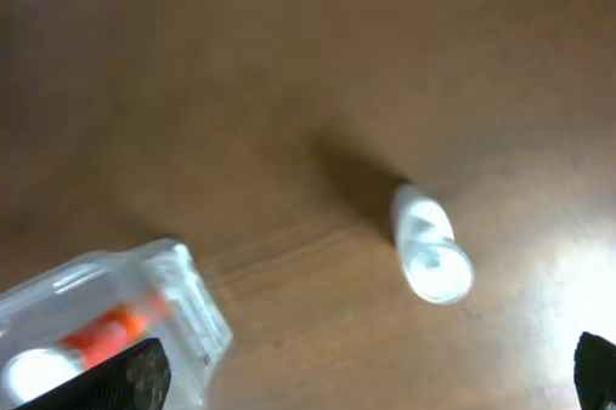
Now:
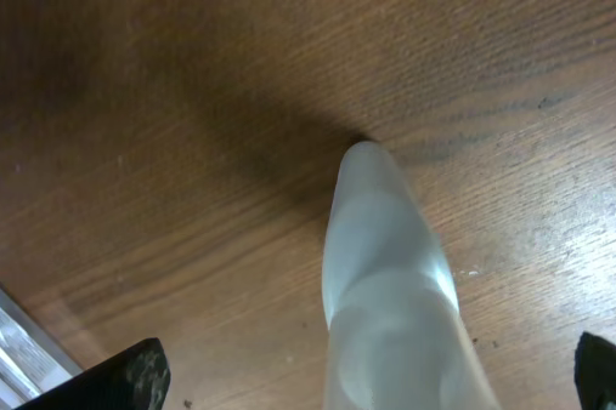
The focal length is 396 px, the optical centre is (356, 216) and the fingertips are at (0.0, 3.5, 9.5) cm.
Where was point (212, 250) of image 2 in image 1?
[314, 239]
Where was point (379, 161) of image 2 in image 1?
[418, 195]
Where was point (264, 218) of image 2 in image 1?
[349, 223]
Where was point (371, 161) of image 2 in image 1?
[411, 193]
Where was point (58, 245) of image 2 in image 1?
[225, 229]
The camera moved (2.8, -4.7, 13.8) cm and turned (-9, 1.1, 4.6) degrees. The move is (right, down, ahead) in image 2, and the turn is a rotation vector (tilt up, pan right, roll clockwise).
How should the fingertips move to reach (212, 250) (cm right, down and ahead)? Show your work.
Match in image 1: (314, 239)
Lens distortion: small
Without the rotation = (314, 239) rotated by (9, -1.1, -4.6) degrees = (306, 180)
Parallax in x = 306 - 212 = 94 px
Pixels from centre = 306 - 356 = -50 px
Depth = (focal length × move right - pixels from centre × move ahead) / parallax = (396 × 2.8 - (-50) × 13.8) / 94 = (1108.8 - (-690)) / 94 = 1798.8 / 94 = 19.1 cm
Right of the camera = (x - centre x) × depth / focal length = (212 - 356) × 19.1 / 396 = -6.9 cm
Down from the camera = (y - centre y) × depth / focal length = (250 - 216) × 19.1 / 396 = 1.6 cm
From the fingertips = (right, down, depth) - fingertips = (-6.9, 1.6, 19.1) - (0.0, 3.5, 9.5) = (-6.9, -1.9, 9.6) cm
Between the fingers? no
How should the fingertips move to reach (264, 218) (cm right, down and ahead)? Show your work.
Match in image 1: (349, 223)
Lens distortion: small
Without the rotation = (349, 223) rotated by (9, -1.1, -4.6) degrees = (339, 161)
Parallax in x = 339 - 264 = 75 px
Pixels from centre = 339 - 356 = -17 px
Depth = (focal length × move right - pixels from centre × move ahead) / parallax = (396 × 2.8 - (-17) × 13.8) / 75 = (1108.8 - (-234.6)) / 75 = 1343.4 / 75 = 17.9 cm
Right of the camera = (x - centre x) × depth / focal length = (264 - 356) × 17.9 / 396 = -4.2 cm
Down from the camera = (y - centre y) × depth / focal length = (218 - 216) × 17.9 / 396 = 0.1 cm
From the fingertips = (right, down, depth) - fingertips = (-4.2, 0.1, 17.9) - (0.0, 3.5, 9.5) = (-4.2, -3.4, 8.4) cm
Between the fingers? no
